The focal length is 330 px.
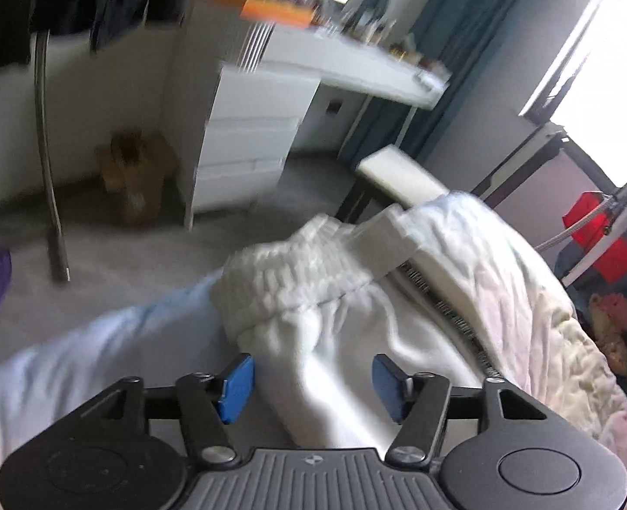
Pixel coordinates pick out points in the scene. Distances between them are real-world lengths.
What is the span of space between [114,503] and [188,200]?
1.137m

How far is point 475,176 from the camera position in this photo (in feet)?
5.363

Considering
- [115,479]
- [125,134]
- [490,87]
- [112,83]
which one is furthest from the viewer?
[490,87]

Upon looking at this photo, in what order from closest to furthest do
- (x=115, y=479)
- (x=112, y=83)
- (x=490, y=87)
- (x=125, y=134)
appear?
1. (x=115, y=479)
2. (x=112, y=83)
3. (x=125, y=134)
4. (x=490, y=87)

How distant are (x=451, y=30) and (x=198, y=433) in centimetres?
212.1

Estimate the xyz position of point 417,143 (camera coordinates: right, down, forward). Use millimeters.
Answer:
(590, -647, 1723)

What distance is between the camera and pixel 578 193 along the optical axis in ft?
3.933

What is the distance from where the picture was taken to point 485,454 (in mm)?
52

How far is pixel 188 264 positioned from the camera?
1.092 meters

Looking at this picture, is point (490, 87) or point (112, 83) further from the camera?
point (490, 87)

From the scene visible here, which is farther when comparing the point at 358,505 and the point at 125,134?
the point at 125,134

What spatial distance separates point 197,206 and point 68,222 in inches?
21.12

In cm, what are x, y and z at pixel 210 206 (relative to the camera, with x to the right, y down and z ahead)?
(-37.4, -18.0, 113.4)

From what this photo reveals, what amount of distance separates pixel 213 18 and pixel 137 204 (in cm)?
68.9

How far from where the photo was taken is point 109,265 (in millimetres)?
950

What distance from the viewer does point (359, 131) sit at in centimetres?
178.4

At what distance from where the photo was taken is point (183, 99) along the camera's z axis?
0.948 meters

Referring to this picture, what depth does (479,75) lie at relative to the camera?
146.6 centimetres

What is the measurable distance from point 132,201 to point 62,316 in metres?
0.468

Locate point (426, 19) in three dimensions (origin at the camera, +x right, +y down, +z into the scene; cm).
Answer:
(67.0, -143.5, 149.2)

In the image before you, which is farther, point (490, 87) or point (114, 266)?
point (490, 87)

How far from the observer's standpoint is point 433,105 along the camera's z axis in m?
1.584

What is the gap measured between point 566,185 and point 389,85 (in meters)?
1.004
